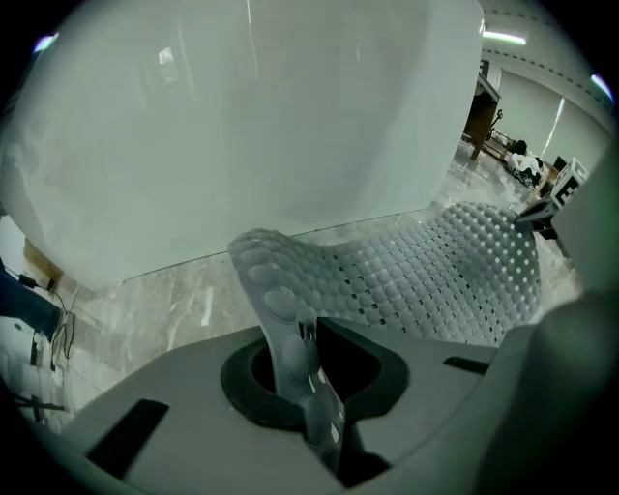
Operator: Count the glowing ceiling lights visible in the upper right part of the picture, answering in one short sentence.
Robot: There are two glowing ceiling lights in the upper right.
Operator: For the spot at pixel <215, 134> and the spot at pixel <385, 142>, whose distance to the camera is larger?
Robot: the spot at pixel <385, 142>
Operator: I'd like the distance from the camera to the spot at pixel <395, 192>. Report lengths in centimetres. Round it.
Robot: 30 cm
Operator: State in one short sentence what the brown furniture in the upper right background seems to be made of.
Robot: It seems to be made of wood.
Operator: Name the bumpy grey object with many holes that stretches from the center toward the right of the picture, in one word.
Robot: Mat
